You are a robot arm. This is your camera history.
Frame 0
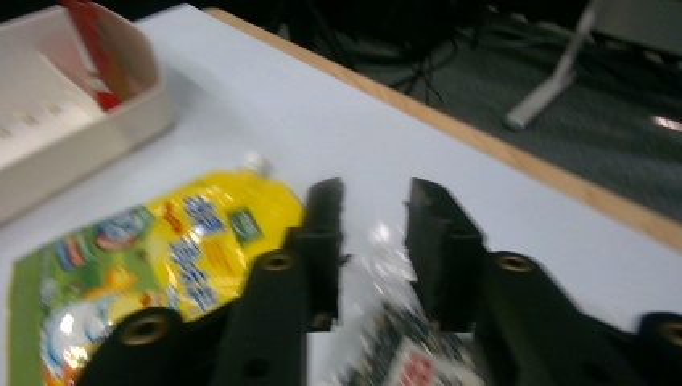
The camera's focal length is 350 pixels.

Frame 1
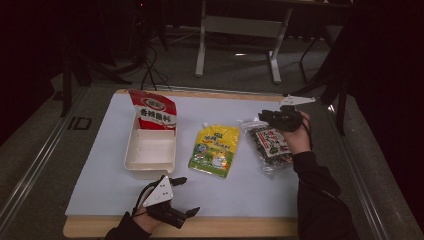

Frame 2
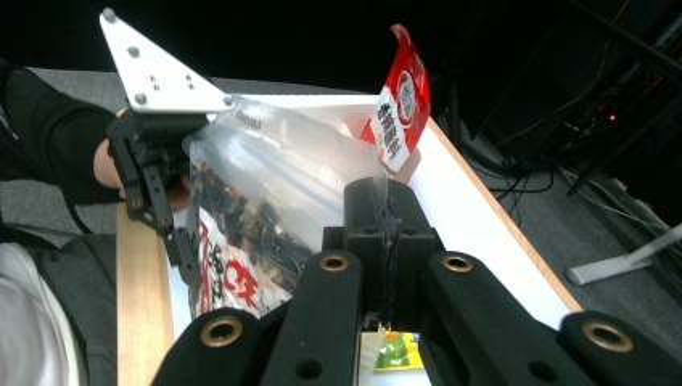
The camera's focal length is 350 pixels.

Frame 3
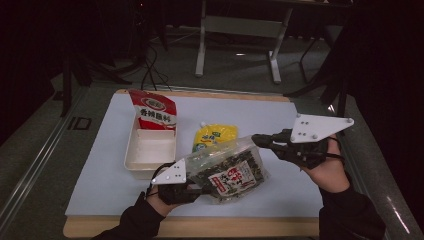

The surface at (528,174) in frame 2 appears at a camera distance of 178.2cm.
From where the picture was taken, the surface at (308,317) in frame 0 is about 6.3cm away.
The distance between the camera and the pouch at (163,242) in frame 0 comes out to 24.9cm.
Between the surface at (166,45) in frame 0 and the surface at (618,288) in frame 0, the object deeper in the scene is the surface at (166,45) in frame 0.
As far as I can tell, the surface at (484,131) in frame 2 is 169.5cm from the camera.
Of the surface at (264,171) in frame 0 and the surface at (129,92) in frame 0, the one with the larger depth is the surface at (129,92) in frame 0.
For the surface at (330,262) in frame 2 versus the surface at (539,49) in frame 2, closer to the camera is the surface at (330,262) in frame 2.
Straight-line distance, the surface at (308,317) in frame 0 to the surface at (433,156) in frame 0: 28.7cm.
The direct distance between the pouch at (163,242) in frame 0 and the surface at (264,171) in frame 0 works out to 10.5cm.
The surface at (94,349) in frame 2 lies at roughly 34.6cm from the camera.
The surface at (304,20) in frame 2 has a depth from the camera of 135.8cm.
